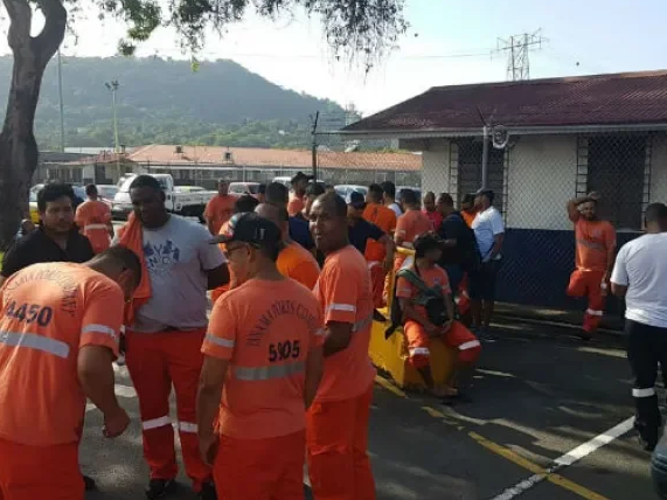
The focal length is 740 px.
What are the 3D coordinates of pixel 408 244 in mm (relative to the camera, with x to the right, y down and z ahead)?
(933, -65, 9172)

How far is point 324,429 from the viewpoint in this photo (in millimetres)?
3789

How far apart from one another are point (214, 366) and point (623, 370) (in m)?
6.25

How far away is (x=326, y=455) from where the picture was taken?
3738 millimetres

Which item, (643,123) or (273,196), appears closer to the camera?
(273,196)

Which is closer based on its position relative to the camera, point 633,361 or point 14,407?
point 14,407

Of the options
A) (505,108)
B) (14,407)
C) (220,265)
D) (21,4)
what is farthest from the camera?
(21,4)

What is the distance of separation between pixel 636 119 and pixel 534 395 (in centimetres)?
499

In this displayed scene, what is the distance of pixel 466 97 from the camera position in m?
14.1

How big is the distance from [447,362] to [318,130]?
6.11m

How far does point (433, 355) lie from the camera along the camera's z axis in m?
6.94

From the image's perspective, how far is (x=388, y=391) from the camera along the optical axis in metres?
7.20

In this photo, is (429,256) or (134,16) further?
(134,16)

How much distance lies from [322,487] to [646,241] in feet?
11.5

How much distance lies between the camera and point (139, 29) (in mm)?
17972

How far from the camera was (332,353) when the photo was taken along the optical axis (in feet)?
12.3

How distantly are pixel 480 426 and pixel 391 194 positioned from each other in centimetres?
543

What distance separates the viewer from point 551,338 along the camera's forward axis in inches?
381

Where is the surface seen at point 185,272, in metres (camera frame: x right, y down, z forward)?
(-0.97, 0.15, 4.80)

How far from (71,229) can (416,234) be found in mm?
4992

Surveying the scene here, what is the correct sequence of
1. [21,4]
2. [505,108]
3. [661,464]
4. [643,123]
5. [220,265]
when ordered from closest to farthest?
[661,464], [220,265], [643,123], [505,108], [21,4]

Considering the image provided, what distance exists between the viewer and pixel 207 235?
4917 mm

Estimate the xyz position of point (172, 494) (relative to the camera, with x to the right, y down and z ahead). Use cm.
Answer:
(-105, 159, 478)
